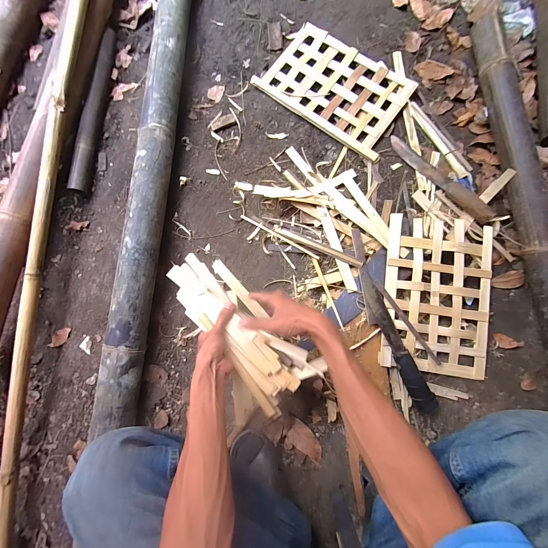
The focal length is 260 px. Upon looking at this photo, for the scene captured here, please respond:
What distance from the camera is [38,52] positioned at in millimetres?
799

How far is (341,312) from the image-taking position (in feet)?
2.01

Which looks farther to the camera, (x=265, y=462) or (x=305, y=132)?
(x=305, y=132)

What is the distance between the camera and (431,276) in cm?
60.1

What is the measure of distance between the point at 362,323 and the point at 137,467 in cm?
47.5

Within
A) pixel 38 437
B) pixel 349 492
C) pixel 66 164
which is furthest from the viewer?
pixel 66 164

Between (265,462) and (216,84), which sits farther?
(216,84)

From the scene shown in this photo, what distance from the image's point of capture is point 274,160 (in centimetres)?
69.9

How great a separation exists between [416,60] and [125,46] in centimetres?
82.4

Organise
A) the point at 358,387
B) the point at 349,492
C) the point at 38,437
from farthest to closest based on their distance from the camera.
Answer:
1. the point at 38,437
2. the point at 349,492
3. the point at 358,387

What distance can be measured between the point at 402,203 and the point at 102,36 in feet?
3.13

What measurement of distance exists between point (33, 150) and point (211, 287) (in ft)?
1.90

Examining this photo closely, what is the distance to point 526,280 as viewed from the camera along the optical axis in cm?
58.6

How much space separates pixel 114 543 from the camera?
29.0 centimetres

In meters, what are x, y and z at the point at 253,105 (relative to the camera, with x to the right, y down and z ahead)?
(-0.056, -0.458, 0.715)

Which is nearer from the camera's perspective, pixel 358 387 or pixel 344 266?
pixel 358 387

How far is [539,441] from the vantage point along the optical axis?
243 millimetres

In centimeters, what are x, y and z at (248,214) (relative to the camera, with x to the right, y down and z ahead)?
(-6.6, -15.7, 69.0)

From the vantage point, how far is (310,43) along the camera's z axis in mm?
704

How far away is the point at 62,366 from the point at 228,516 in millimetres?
619

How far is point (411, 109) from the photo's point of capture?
0.66 m

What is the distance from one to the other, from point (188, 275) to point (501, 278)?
0.71 metres

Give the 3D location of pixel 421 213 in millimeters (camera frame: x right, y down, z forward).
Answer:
(353, -144, 631)
